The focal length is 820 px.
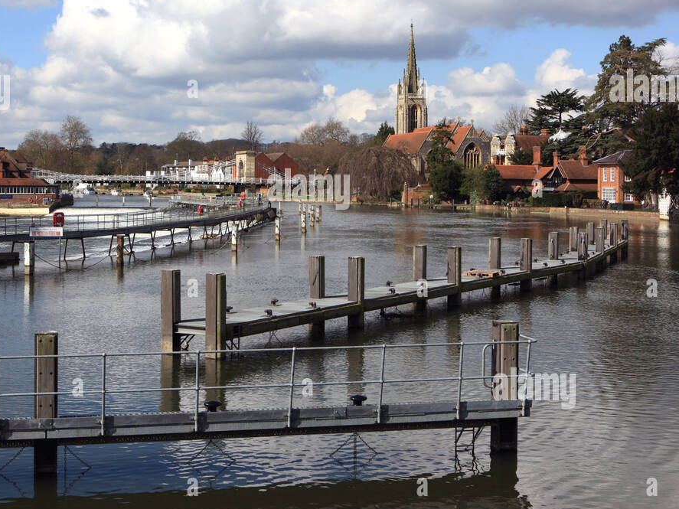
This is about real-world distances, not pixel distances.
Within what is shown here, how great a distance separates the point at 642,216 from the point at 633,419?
6803cm

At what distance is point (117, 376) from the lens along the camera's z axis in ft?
55.6

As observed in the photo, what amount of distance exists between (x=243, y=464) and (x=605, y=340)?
42.2ft

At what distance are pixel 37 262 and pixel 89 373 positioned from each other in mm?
25170

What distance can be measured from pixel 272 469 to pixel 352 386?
4637 mm

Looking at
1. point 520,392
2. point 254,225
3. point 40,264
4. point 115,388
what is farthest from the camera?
point 254,225

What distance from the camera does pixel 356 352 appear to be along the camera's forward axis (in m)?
20.1

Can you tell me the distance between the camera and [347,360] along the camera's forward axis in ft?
63.1

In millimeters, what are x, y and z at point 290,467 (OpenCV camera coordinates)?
(-739, 3184, 12338)

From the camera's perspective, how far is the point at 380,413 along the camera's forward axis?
12.0m

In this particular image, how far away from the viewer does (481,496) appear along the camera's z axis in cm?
1174

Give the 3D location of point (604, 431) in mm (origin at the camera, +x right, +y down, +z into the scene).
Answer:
(4535, 3027, 14318)

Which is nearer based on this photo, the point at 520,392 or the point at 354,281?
the point at 520,392

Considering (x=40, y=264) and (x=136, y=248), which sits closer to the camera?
(x=40, y=264)

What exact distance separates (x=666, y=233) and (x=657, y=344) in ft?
135

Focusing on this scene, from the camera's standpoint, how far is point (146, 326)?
75.4 feet

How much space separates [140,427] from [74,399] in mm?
4061

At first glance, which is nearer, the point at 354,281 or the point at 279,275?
the point at 354,281

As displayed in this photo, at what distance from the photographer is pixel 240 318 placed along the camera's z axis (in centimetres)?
1929

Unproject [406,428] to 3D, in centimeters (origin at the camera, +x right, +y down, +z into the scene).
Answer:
(98, 258, 1230)

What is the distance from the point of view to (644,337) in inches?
894

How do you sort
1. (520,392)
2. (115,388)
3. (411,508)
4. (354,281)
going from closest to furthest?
1. (411,508)
2. (520,392)
3. (115,388)
4. (354,281)

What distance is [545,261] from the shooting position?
33.7m
